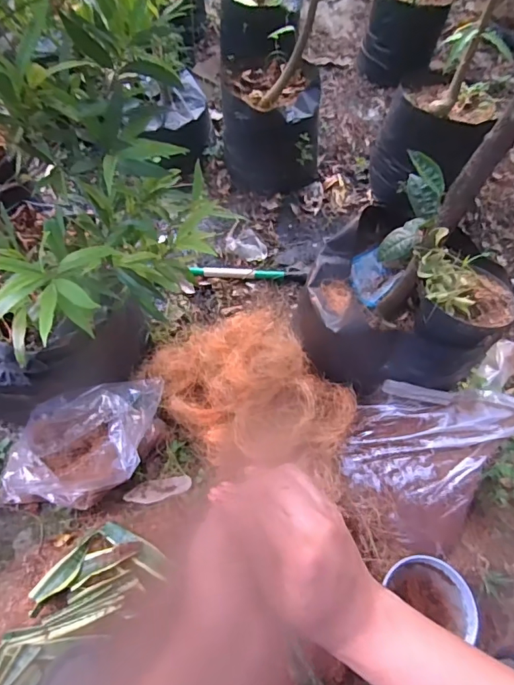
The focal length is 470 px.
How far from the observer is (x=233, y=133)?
1219mm

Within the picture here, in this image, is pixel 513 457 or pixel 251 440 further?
pixel 513 457

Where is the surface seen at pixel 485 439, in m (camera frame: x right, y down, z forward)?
(0.381, 0.161, 0.782)

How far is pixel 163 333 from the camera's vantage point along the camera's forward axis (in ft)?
3.35

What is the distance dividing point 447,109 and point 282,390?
872mm

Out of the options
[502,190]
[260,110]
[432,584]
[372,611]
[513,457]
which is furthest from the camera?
[502,190]

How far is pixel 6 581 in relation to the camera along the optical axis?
761mm

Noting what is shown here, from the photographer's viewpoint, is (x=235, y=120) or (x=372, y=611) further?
(x=235, y=120)

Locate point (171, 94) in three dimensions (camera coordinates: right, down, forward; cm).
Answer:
(-22.8, -66.3, 125.1)

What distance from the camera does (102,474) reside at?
790 mm

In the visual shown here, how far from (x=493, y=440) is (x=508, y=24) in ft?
5.58

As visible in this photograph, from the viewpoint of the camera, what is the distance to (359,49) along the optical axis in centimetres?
166.3

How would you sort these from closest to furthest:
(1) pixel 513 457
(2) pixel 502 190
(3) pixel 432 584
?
1. (3) pixel 432 584
2. (1) pixel 513 457
3. (2) pixel 502 190

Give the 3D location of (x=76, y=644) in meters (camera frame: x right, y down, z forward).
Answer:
(-0.280, 0.469, 0.723)

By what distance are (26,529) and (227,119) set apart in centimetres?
103.7

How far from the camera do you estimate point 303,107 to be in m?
1.18

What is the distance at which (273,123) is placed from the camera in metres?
1.16

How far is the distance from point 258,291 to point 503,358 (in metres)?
0.56

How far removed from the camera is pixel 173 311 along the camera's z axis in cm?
107.6

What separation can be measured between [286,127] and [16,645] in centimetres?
118.0

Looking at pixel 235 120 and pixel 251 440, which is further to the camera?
pixel 235 120

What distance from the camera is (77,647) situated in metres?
0.72

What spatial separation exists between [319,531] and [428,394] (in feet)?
1.68
